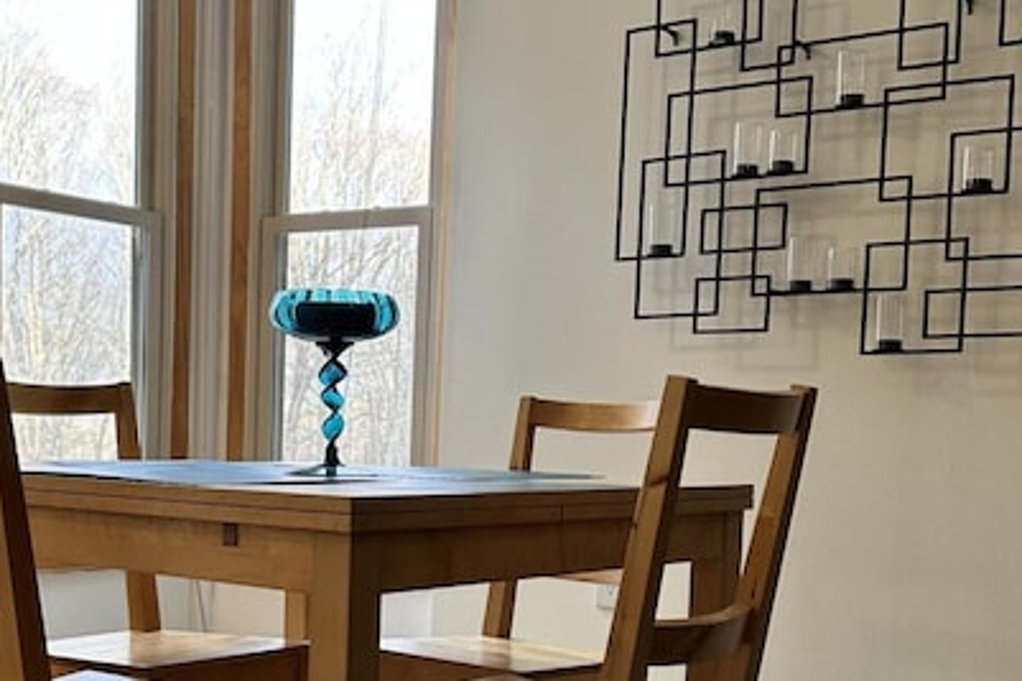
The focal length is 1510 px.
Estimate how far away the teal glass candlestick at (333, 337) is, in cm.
229.3
